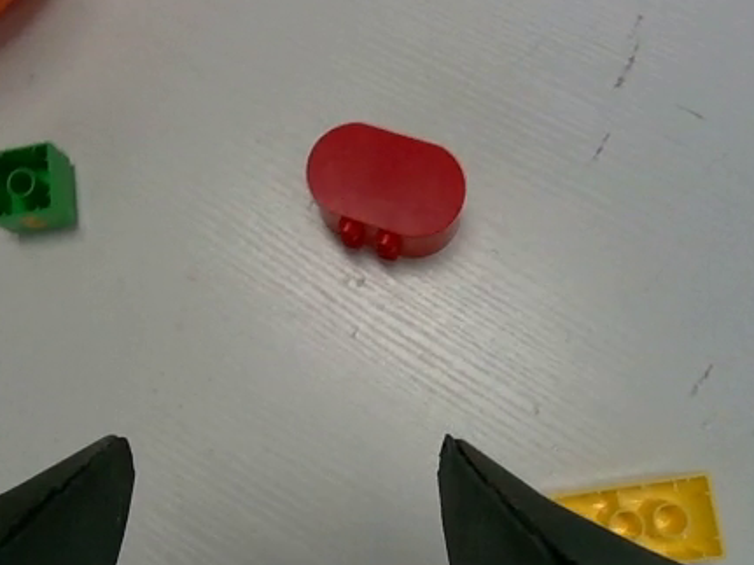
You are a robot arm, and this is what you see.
### Suppose a fan blew on the yellow lego located at <669, 516> from the side that faces away from the centre of the picture. Which way would it get pushed, right or left?
(1) right
(2) left
(2) left

### Would the left arm have the shorter reach to the yellow lego located at <669, 516>, if arms stood at the photo's left and right edges?
(1) no
(2) yes
(1) no

### After a pan to centre the green lego located at <30, 179> that stops halfway, on which side of centre does the green lego located at <30, 179> remain, left or right?
(1) left
(2) right
(1) left

### If the photo is rotated 90 degrees clockwise, which ends up farther left: the green lego located at <30, 179> or the yellow lego located at <669, 516>?
(1) the green lego
(2) the yellow lego
(2) the yellow lego

